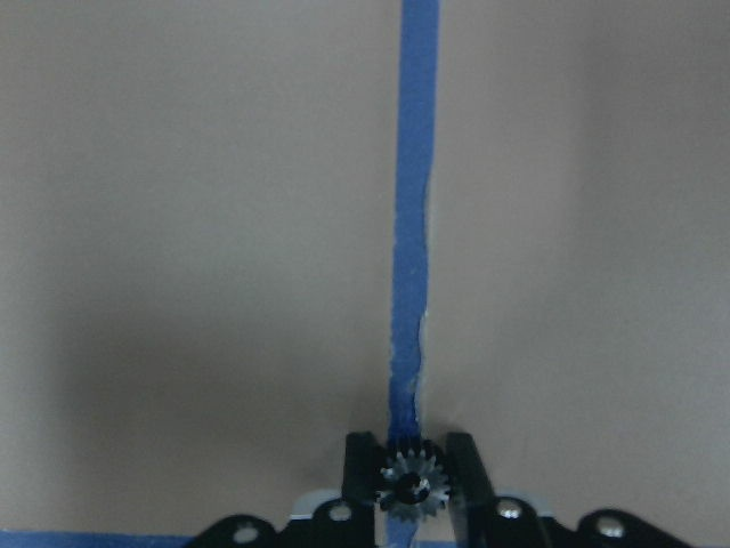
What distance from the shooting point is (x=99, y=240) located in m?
0.149

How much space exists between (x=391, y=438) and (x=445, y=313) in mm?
40

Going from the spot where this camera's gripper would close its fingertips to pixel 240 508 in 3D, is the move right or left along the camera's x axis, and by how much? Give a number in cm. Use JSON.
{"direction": "left", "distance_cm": 5.1}

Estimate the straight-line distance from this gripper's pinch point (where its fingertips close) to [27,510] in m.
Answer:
0.117

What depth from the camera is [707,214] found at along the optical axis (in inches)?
5.72

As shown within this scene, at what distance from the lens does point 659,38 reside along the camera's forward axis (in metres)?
0.139

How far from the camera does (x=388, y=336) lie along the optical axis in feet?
0.492

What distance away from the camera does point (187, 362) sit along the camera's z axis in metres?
0.153

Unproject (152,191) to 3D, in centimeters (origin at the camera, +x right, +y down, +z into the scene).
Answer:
(-6.0, -2.4, 14.7)

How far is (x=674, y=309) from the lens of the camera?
0.149m

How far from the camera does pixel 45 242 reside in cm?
14.9

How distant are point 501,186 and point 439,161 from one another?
0.018 m

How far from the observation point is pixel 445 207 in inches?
5.75

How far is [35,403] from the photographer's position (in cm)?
15.6

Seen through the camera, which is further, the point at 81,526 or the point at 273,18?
the point at 81,526

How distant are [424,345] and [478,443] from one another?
33mm

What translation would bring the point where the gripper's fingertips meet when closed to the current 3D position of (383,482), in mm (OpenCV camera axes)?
(-8, -5, -26)

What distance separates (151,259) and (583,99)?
12.7 cm

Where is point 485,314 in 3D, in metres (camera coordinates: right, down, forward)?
(0.033, 0.011, 0.149)

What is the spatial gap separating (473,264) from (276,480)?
0.282 feet

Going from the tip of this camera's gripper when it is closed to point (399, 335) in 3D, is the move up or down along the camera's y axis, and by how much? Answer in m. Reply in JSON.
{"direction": "up", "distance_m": 0.041}

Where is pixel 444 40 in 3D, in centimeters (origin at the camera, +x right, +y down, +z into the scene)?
(2.0, -6.2, 14.0)

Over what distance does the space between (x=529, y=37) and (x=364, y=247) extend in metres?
0.071
